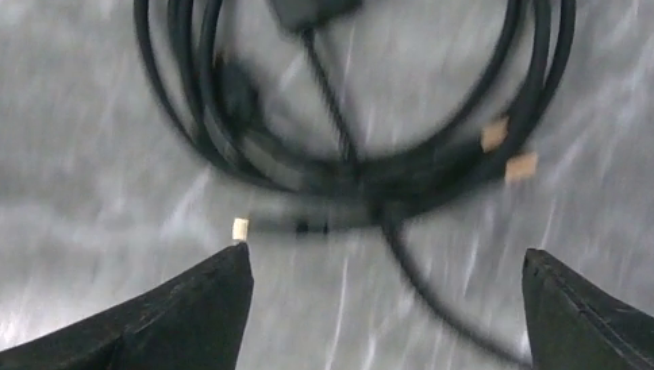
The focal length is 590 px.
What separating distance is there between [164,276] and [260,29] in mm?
106

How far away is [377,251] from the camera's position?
231 mm

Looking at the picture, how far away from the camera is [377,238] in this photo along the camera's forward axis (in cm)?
23.1

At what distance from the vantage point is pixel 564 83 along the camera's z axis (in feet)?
0.719

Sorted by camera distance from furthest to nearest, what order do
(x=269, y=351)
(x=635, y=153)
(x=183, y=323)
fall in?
(x=269, y=351) → (x=635, y=153) → (x=183, y=323)

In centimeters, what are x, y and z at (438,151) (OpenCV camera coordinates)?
(4.3, -1.3, 21.9)

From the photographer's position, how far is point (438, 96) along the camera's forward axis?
22.7 centimetres

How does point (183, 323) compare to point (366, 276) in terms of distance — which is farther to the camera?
point (366, 276)

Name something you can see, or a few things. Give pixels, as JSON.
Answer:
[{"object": "black cable coil", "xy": [350, 42]}]

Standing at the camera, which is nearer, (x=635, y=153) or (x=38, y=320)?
(x=635, y=153)

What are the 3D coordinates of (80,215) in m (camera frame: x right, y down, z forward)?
(-0.099, 0.012, 0.252)

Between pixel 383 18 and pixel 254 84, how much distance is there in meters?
0.057

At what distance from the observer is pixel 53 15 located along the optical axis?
0.843 ft

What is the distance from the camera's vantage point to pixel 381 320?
22.9cm

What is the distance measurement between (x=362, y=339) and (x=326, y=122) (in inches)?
3.42

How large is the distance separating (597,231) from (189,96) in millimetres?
167

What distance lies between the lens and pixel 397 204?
0.217 metres

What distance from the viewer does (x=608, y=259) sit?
214 millimetres
